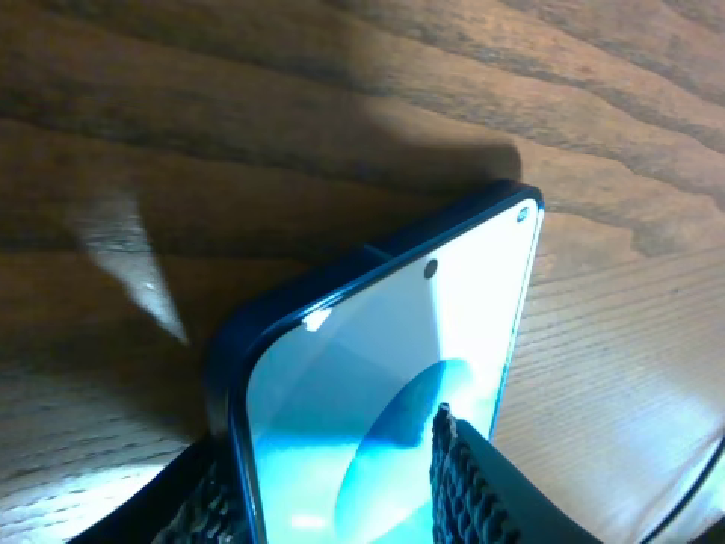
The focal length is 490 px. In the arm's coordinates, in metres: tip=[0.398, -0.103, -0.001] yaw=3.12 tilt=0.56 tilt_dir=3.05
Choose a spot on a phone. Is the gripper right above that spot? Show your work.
Phone: at (372, 342)
Where the gripper would land: (338, 446)
Error right in the image ≈ 0.003 m
Error up in the image ≈ 0.027 m
Image right, in the arm's axes = (cos(yaw), sin(yaw)) = (cos(3.12), sin(3.12)) = (-1.000, 0.022)
Image up, in the arm's axes = (-sin(yaw), cos(yaw)) = (-0.022, -1.000)
Move = error right · image right + error up · image up = 0.003 · (-1.000, 0.022) + 0.027 · (-0.022, -1.000) = (-0.004, -0.027) m
New position = tip + move = (0.398, -0.103) + (-0.004, -0.027) = (0.394, -0.130) m
Length of the move = √((-0.004)² + (-0.027)²) = 0.027 m
Lined up (within 0.02 m)? 0.027 ≥ 0.02, so no
